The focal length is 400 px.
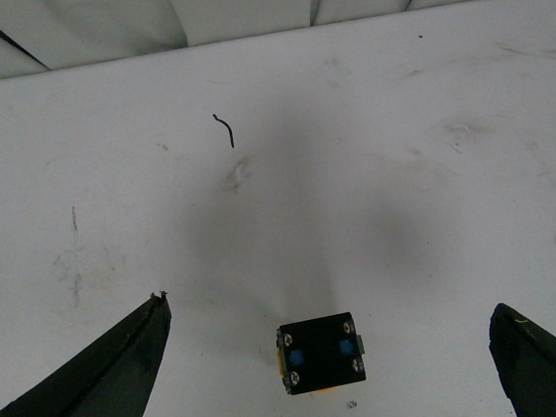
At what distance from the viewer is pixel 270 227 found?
0.271 metres

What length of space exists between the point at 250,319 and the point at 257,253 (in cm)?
4.4

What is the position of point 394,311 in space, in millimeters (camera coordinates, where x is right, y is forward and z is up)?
(73, 245, -65)

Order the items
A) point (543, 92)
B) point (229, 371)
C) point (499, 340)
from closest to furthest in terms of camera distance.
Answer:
1. point (499, 340)
2. point (229, 371)
3. point (543, 92)

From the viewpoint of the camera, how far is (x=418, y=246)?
26.1cm

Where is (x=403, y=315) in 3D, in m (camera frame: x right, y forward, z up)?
(0.079, 0.244, -0.067)

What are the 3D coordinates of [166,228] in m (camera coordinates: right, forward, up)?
(-0.077, 0.275, -0.014)

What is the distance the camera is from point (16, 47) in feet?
0.994

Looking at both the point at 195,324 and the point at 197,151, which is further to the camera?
the point at 197,151

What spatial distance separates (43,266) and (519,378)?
0.925ft

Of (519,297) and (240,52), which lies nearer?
(519,297)

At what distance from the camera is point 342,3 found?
0.321 m

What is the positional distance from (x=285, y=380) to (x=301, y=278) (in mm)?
88

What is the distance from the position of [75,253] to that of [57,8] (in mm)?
167

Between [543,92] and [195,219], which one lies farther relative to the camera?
[543,92]

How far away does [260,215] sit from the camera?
0.904 ft

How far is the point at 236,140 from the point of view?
0.986ft

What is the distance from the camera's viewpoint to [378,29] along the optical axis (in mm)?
337

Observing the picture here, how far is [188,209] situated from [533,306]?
0.235m

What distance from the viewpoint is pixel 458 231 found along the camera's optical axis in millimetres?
264

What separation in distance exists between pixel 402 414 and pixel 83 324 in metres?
0.203

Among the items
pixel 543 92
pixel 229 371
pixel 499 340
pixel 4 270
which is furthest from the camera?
pixel 543 92

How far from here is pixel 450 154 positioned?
0.942 ft
